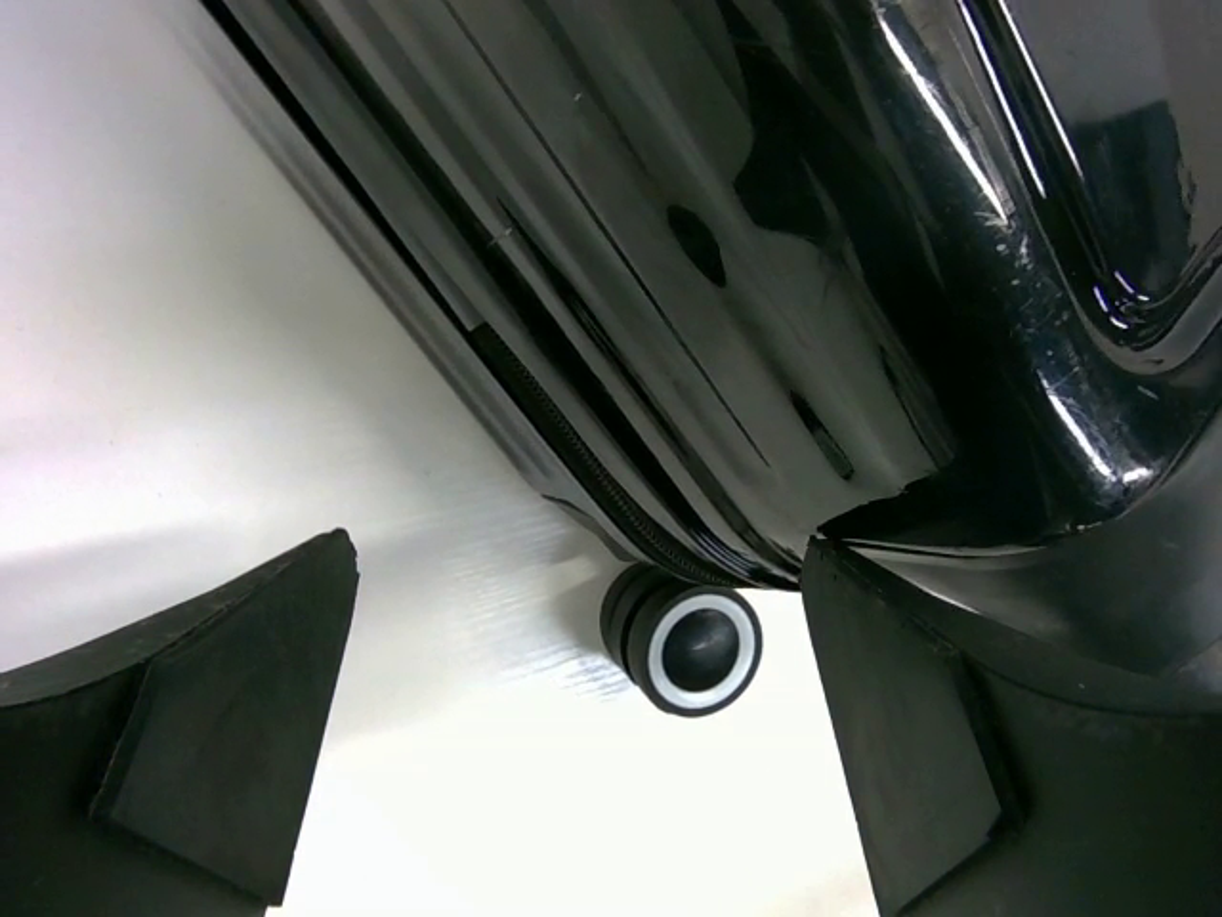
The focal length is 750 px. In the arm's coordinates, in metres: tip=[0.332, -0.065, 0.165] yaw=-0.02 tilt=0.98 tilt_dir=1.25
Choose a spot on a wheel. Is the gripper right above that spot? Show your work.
Wheel: pixel (684, 640)
Going straight down, the gripper lands at: (436, 526)
Error right in the image ≈ 0.088 m
Error up in the image ≈ -0.045 m
Image right, in the arm's axes = (cos(yaw), sin(yaw)) = (cos(-0.02), sin(-0.02)) = (1.000, -0.020)
Image up, in the arm's axes = (-sin(yaw), cos(yaw)) = (0.020, 1.000)
Move = error right · image right + error up · image up = 0.088 · (1.000, -0.020) + (-0.045) · (0.020, 1.000) = (0.087, -0.047) m
Target = tip + move = (0.332, -0.065) + (0.087, -0.047) = (0.419, -0.112) m
Distance to move = √(0.087² + (-0.047)²) = 0.099 m
Lined up (within 0.02 m)? 0.099 ≥ 0.02, so no
